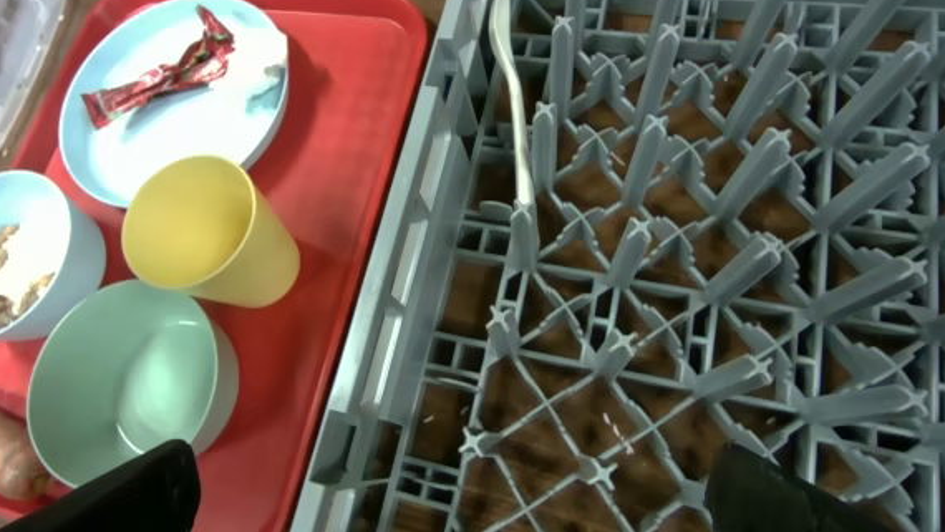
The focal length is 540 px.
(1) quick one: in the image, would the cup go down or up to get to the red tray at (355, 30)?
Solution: Up.
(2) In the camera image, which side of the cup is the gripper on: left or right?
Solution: Right.
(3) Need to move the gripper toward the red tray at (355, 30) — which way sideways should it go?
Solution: Left.
